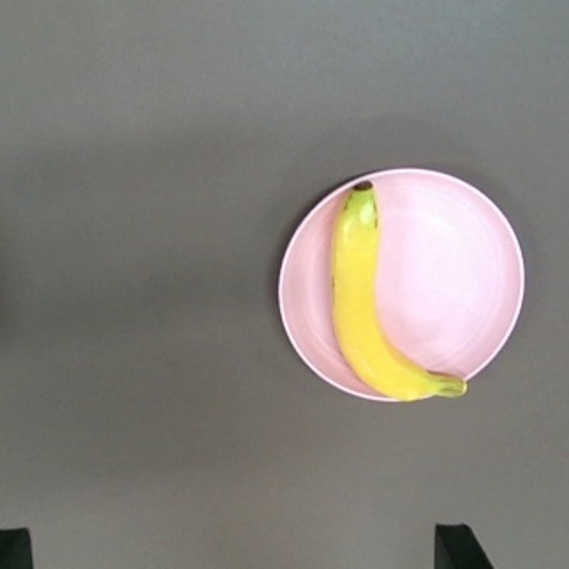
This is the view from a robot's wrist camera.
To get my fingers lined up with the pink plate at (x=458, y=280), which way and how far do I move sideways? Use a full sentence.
Seen from the wrist camera, the pink plate at (x=458, y=280) is offset from the fingertips by 0.164 metres to the right.

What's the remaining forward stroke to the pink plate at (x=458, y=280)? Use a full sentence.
In the pointing direction, the distance still to close between the jaws and the pink plate at (x=458, y=280) is 0.407 metres.

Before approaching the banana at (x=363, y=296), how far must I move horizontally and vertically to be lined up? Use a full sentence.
The gripper is lined up with the banana at (x=363, y=296) once it moves 0.082 metres to the right and 0.010 metres up.

